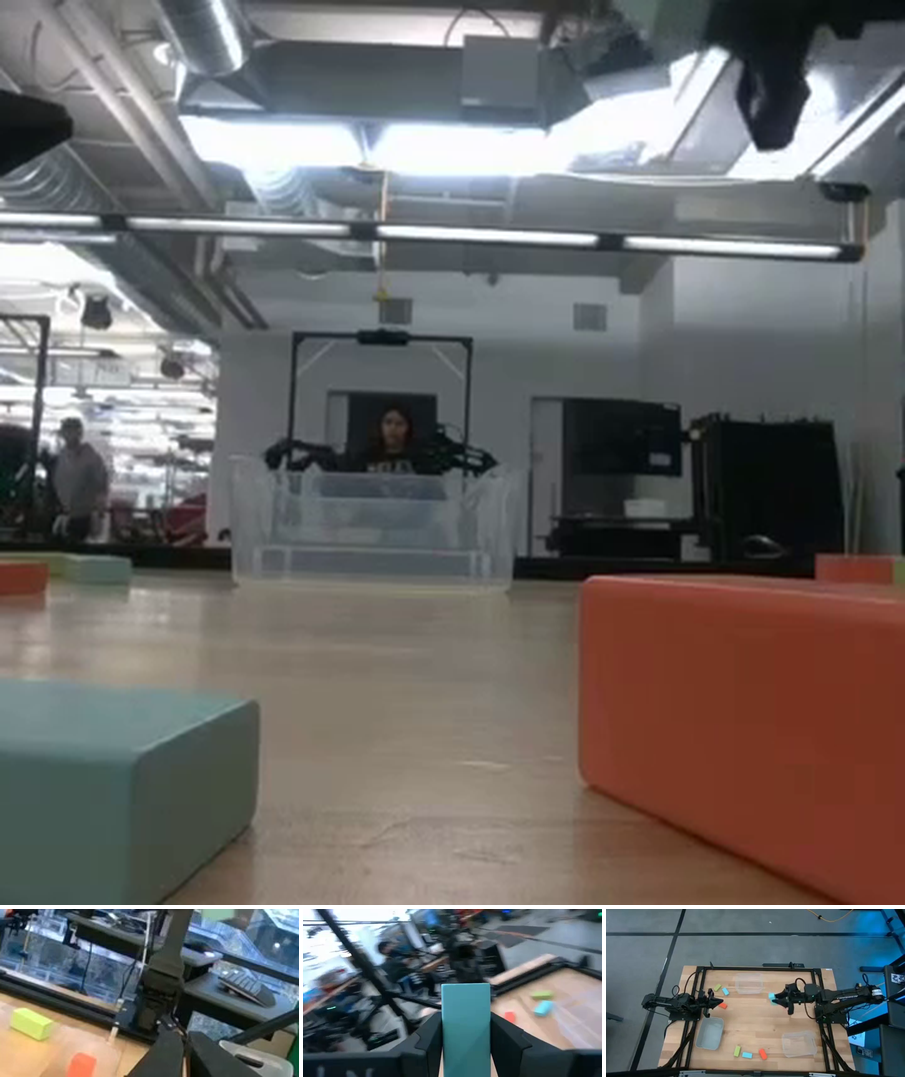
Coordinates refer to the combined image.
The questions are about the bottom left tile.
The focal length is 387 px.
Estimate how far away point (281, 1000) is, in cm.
145.6
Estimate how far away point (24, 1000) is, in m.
0.775
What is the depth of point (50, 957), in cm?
348.3
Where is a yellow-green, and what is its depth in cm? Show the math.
Pixel: (33, 1022)
Edges: (10, 1014), (50, 1032)
Span in pixels = sqrt((50 - 10)^2 + (1032 - 1014)^2) = 44 px
Physical span: about 7.4 cm
Distance from the camera = focal length * physical span / span in pixels = 387 * 7.4 / 44 = 65.1 cm
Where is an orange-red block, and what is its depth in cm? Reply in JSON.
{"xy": [81, 1067], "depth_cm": 54.0}
